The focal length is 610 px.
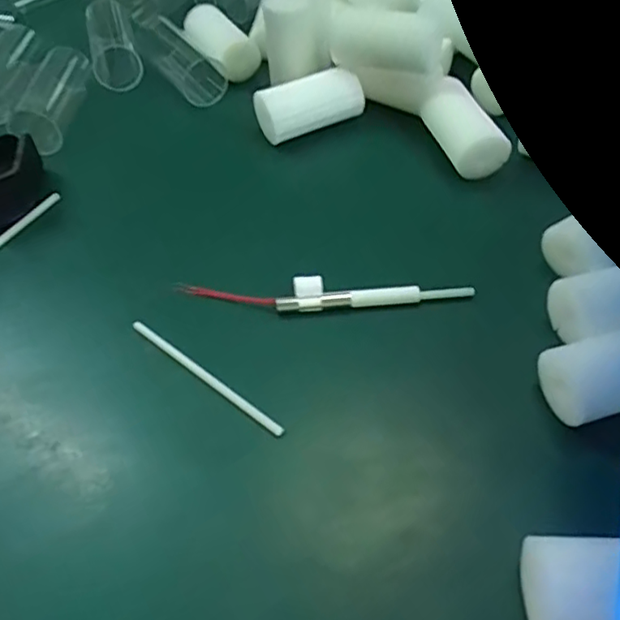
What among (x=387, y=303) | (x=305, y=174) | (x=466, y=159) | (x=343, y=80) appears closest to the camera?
(x=387, y=303)

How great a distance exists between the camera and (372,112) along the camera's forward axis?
0.251 m

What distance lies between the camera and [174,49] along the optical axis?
0.294 meters

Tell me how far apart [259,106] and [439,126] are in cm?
7.2

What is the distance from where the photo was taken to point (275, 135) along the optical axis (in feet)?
0.778

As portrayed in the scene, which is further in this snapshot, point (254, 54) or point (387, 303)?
point (254, 54)

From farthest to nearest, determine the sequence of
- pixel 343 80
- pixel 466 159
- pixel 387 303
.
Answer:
pixel 343 80 → pixel 466 159 → pixel 387 303

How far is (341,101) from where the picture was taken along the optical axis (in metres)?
0.243

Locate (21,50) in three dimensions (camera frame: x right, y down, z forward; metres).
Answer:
(-0.135, -0.122, 0.284)

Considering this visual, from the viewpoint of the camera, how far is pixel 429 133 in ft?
0.778

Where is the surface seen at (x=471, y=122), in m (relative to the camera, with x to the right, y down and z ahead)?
(0.058, -0.067, 0.216)

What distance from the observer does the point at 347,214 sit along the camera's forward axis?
0.921 ft

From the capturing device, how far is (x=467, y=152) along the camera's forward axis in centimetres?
21.8

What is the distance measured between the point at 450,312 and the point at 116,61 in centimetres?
20.0

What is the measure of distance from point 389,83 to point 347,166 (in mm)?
39

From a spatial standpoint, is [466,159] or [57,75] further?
[57,75]

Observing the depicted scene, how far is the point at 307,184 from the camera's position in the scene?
271mm

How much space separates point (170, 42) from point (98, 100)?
0.047m

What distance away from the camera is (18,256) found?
0.737 feet

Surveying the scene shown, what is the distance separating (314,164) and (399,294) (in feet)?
0.326

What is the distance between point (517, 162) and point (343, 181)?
2.91 inches

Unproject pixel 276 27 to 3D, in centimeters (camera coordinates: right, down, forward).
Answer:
(-1.4, -11.5, 24.7)

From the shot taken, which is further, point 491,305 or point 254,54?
point 254,54
